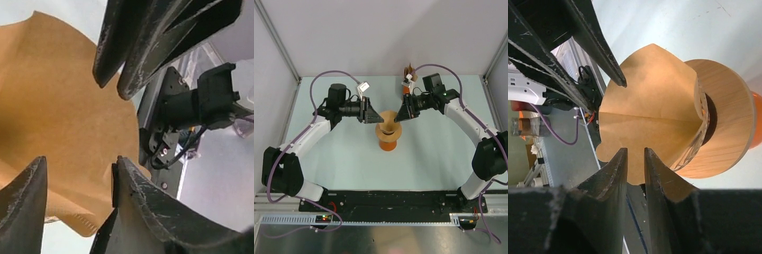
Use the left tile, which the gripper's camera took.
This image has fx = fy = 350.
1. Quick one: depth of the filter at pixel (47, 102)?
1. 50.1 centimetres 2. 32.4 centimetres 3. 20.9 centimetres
3
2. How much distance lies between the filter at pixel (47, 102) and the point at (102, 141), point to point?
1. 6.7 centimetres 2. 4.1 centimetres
2
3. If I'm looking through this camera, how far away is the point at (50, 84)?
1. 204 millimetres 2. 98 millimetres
1
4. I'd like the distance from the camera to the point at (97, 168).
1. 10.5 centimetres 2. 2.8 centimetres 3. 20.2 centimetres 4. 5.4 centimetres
3
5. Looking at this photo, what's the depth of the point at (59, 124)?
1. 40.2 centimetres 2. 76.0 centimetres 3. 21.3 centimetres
3
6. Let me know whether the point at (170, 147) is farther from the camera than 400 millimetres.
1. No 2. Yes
2
